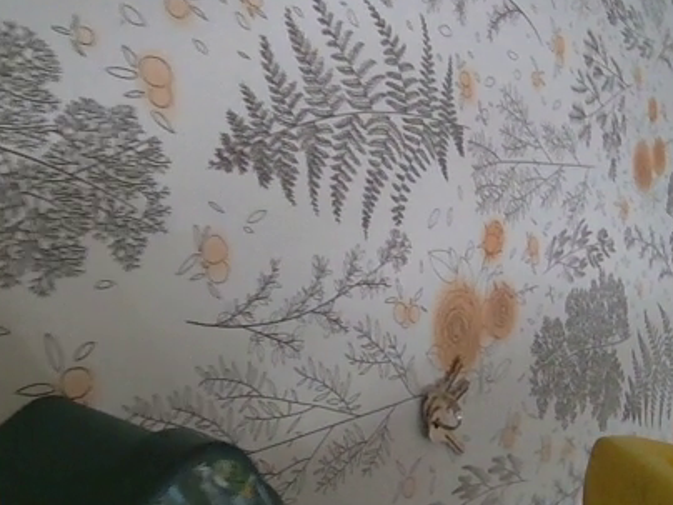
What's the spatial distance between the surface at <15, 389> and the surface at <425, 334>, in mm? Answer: 187mm
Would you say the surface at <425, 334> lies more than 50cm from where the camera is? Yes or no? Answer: no
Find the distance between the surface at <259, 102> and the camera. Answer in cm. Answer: 22.9cm
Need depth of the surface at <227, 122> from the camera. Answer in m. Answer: 0.218m
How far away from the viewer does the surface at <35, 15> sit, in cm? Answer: 16.9cm
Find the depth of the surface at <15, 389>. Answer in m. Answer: 0.165m
